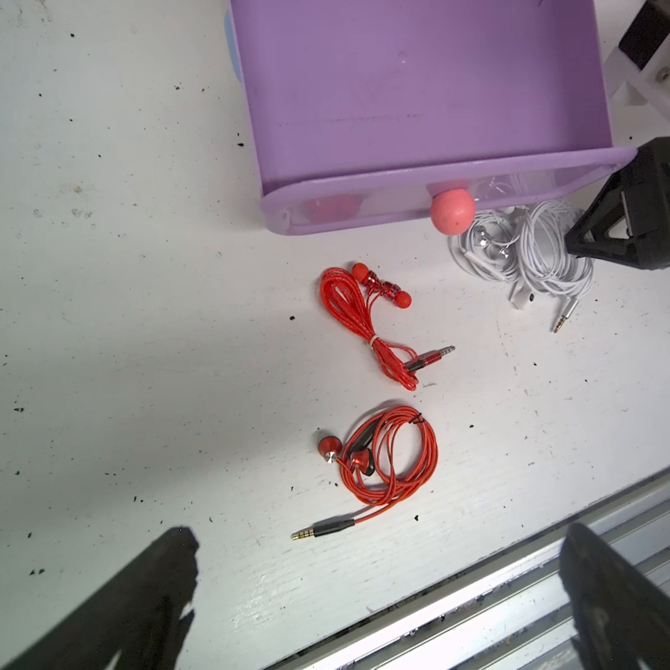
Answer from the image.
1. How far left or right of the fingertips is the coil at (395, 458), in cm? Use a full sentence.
Lining my fingers up with the coil at (395, 458) takes a sideways move of 1.2cm right.
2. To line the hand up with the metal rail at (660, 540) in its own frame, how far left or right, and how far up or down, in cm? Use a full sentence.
The in-plane displacement from the gripper axis to the metal rail at (660, 540) amounts to 22.0cm right and 17.9cm down.
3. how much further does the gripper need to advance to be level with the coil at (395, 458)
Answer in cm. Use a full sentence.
Projected onto the approach axis, the distance from the fingertips to the coil at (395, 458) comes to 13.2cm.
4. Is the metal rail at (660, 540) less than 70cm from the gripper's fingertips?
Yes
